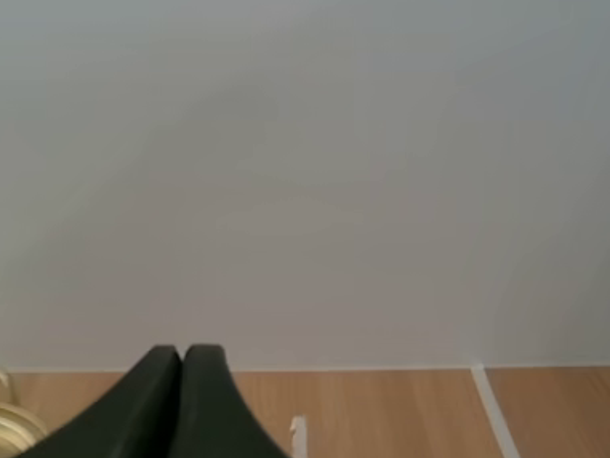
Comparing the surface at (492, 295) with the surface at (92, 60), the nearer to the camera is the surface at (92, 60).
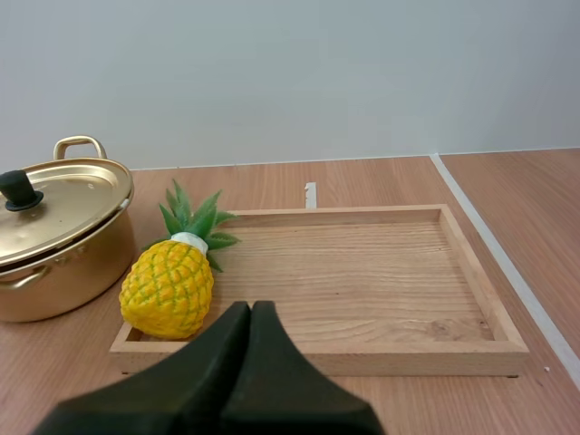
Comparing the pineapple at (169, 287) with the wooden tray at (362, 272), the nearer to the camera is the pineapple.
